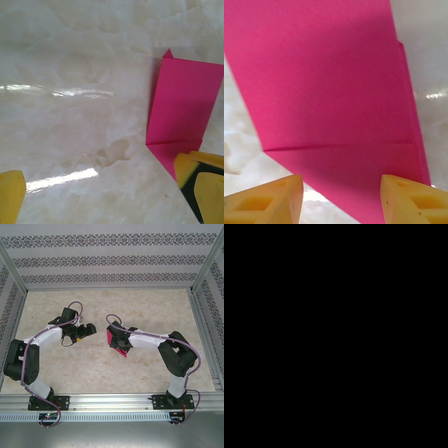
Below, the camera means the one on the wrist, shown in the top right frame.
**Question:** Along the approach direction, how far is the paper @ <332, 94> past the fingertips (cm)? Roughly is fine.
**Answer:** 3

